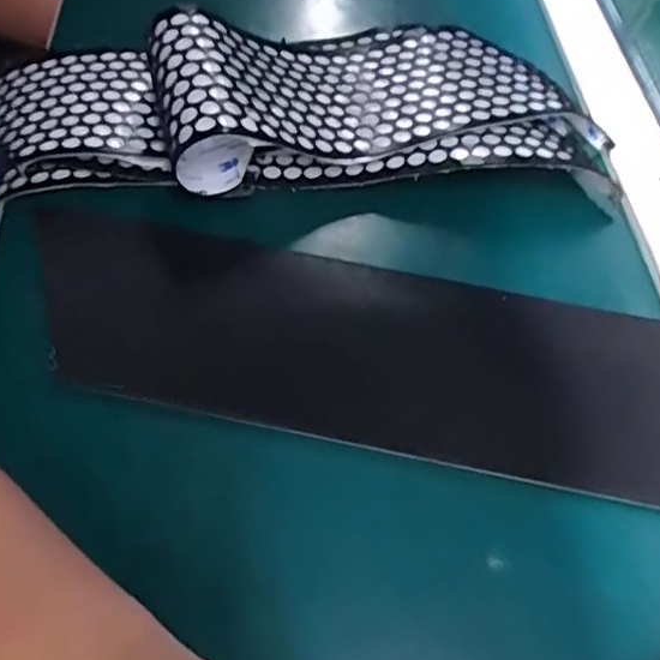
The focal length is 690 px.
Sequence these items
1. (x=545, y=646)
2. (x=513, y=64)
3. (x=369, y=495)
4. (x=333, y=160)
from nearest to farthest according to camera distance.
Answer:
(x=545, y=646) → (x=369, y=495) → (x=333, y=160) → (x=513, y=64)

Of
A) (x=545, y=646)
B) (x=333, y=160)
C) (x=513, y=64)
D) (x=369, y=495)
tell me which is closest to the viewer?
(x=545, y=646)

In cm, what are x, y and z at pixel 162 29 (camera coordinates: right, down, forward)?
(-9.0, -16.2, 37.0)

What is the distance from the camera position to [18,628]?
0.190 metres

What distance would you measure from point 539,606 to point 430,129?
25.1 centimetres

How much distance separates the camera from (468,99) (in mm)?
401

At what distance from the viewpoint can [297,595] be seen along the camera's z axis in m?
0.286

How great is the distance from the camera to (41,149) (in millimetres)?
363

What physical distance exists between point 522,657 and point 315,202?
0.244 metres

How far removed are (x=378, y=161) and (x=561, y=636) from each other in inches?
9.79

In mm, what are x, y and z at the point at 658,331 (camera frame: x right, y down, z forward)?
(165, 1, 352)

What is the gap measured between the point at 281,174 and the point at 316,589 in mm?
224

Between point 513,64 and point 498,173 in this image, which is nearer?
point 498,173

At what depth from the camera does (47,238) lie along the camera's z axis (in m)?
0.366

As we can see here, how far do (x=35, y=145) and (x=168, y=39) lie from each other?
0.300 ft

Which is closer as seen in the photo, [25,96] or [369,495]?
[369,495]

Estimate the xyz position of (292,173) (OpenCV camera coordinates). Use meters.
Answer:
(-0.022, -0.090, 0.397)

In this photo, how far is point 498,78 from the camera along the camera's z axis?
41.4cm

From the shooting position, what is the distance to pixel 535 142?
389 mm

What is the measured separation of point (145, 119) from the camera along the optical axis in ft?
1.265

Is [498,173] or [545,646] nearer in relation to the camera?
[545,646]

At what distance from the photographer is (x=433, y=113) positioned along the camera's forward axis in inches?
15.55

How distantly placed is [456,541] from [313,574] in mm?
60
